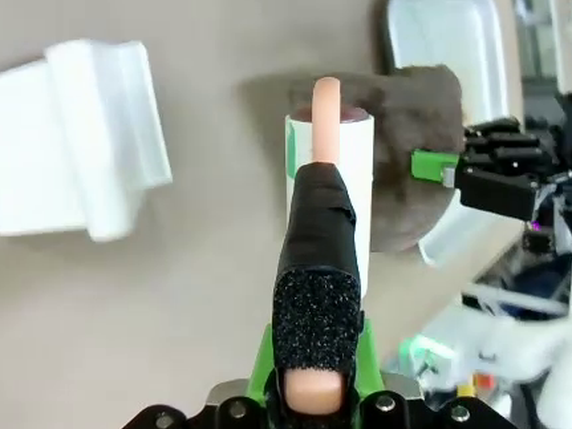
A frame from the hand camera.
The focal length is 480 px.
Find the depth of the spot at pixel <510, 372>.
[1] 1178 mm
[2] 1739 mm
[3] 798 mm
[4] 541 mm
[3] 798 mm
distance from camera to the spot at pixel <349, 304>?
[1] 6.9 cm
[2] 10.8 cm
[2] 10.8 cm
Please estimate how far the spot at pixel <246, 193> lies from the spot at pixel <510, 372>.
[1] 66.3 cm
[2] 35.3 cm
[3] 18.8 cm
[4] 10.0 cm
[1] 66.3 cm
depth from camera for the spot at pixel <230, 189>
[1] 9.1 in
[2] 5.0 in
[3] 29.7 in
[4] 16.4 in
[4] 16.4 in
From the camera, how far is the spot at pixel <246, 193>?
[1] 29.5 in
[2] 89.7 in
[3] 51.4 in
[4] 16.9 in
[4] 16.9 in
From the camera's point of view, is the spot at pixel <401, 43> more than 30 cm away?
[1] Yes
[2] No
[1] Yes
